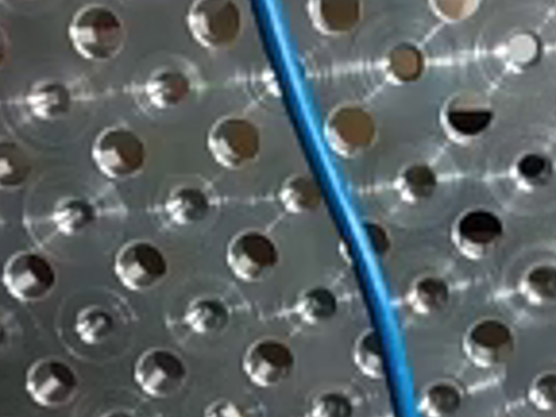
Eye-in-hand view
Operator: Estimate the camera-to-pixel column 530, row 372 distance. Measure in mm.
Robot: 202
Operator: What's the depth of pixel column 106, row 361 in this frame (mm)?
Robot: 215
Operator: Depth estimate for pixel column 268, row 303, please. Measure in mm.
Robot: 208
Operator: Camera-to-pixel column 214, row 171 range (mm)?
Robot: 205
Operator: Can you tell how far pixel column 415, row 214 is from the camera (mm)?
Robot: 201
